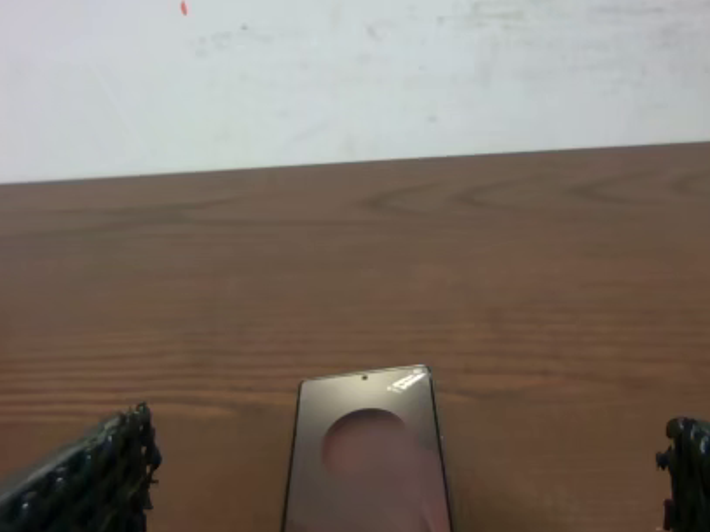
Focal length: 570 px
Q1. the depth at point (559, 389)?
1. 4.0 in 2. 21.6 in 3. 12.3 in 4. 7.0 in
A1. 3

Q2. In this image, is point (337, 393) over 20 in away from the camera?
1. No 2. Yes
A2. 1

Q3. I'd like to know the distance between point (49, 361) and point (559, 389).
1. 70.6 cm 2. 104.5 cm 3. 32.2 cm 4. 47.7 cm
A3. 3

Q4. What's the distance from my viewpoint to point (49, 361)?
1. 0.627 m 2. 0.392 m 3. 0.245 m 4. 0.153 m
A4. 2

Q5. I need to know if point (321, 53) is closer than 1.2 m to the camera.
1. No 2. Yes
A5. 2

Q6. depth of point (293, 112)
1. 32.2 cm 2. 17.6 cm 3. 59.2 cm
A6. 3

